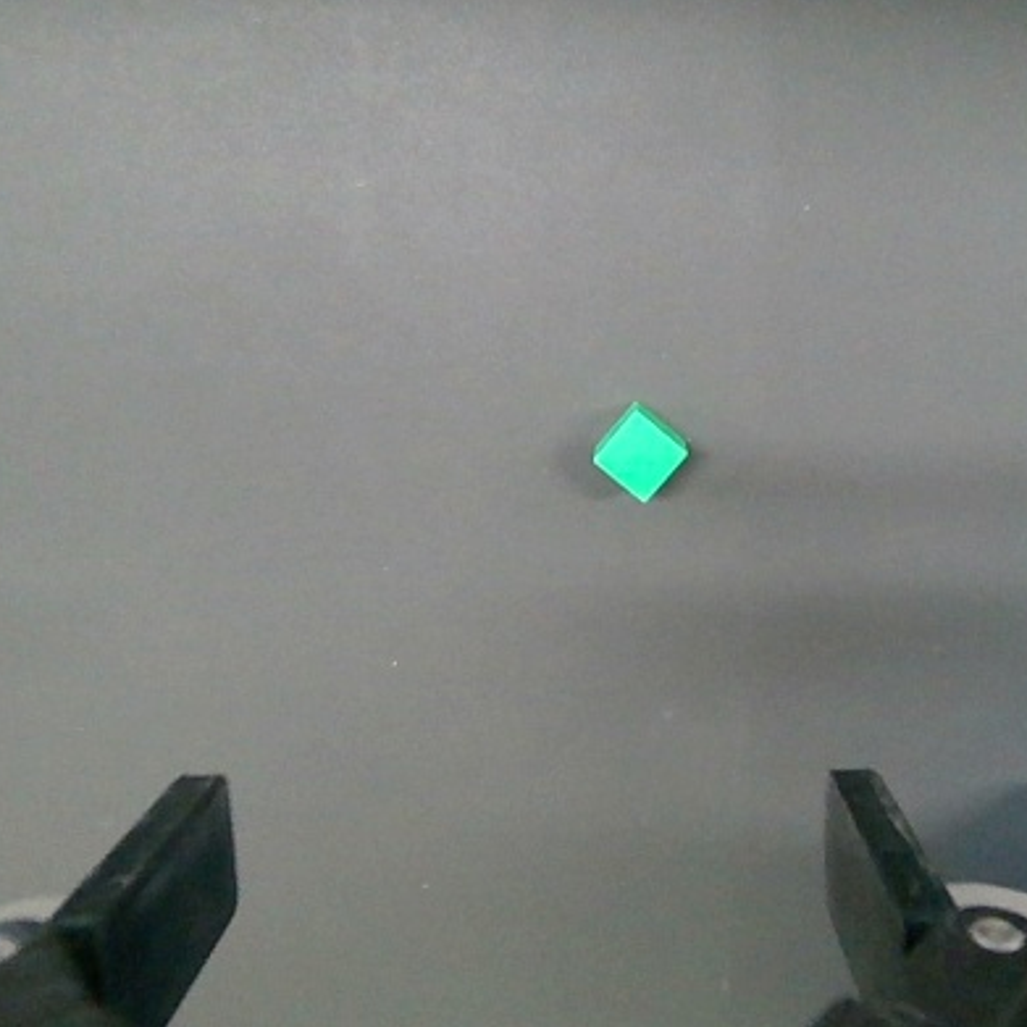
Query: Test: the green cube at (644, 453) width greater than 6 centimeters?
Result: No.
